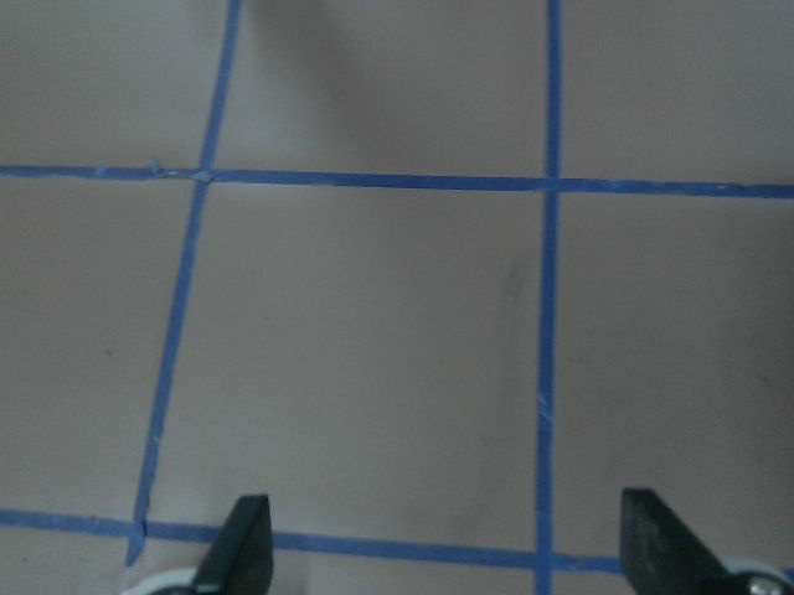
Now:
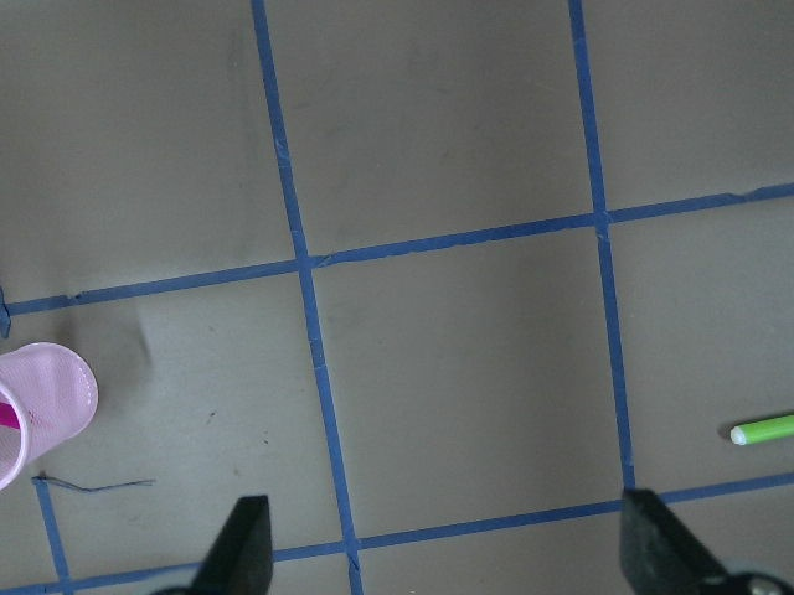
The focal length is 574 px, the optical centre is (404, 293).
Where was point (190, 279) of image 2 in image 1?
[389, 546]
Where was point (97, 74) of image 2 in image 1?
[348, 275]
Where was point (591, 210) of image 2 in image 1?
out of view
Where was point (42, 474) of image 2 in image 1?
out of view
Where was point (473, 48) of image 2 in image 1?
out of view
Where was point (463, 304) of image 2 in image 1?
out of view
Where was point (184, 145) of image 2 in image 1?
[426, 374]
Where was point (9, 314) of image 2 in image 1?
[146, 534]
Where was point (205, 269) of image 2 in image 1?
[411, 537]
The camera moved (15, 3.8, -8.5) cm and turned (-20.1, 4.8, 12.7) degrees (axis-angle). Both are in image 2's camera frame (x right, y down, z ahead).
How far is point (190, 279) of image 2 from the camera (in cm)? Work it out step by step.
Match in image 1: (389, 546)
Lens distortion: small
Corrected for the turn = (389, 546) rotated by (20.1, -4.8, -12.7) degrees = (374, 334)
Disparity in x = 374 - 190 = 184 px
Pixels from centre = 374 - 404 = -30 px
Depth = (focal length * move right - pixels from centre * move ahead) / disparity = (574 * 15 - (-30) * (-8.5)) / 184 = (8610 - 255) / 184 = 8355 / 184 = 45.4 cm
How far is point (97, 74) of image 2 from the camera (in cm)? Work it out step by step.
Match in image 1: (348, 275)
Lens distortion: small
Corrected for the turn = (348, 275) rotated by (20.1, -4.8, -12.7) degrees = (266, 83)
Disparity in x = 266 - 97 = 169 px
Pixels from centre = 266 - 404 = -138 px
Depth = (focal length * move right - pixels from centre * move ahead) / disparity = (574 * 15 - (-138) * (-8.5)) / 169 = (8610 - 1173) / 169 = 7437 / 169 = 44.0 cm
